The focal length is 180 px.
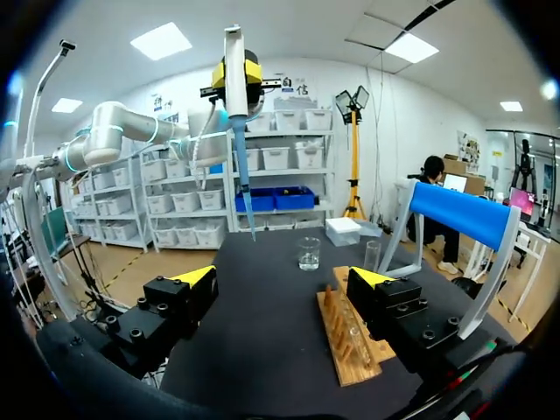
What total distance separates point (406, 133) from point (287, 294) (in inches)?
125.15

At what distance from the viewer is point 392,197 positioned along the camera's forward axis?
2.645 meters

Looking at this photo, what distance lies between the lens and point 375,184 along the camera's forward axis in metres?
2.570

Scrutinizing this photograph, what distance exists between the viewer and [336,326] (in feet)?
0.858

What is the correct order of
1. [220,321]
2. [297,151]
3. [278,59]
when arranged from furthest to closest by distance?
[278,59]
[297,151]
[220,321]

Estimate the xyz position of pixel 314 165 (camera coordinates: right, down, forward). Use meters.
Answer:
(0.328, -0.425, 1.938)

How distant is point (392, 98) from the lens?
2.264m

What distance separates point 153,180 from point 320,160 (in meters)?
1.973

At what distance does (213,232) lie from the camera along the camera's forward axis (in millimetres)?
2011

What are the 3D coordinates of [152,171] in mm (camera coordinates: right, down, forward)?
(-1541, -402, 1747)

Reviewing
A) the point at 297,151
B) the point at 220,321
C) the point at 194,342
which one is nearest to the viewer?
the point at 194,342

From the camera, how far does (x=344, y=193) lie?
2.553 m

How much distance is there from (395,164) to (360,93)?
1.525 m

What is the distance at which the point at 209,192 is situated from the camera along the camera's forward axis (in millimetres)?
1962

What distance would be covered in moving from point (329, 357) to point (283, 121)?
1984 mm

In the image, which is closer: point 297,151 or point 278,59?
point 297,151

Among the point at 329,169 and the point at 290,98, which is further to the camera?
the point at 290,98

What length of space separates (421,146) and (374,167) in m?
1.164

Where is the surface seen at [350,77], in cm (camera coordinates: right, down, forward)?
(99.8, -192.0, 215.8)

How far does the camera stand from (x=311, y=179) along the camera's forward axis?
2.517 meters

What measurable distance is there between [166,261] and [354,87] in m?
3.513

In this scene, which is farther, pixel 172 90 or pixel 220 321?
pixel 172 90

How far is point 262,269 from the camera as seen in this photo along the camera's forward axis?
535 mm
